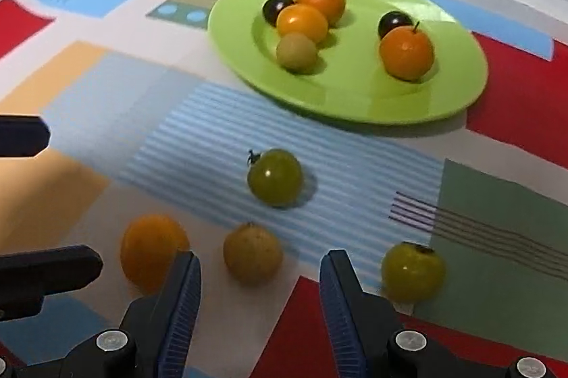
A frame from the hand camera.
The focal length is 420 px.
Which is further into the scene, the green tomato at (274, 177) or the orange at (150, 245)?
the green tomato
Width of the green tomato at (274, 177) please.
about 1.1 inches
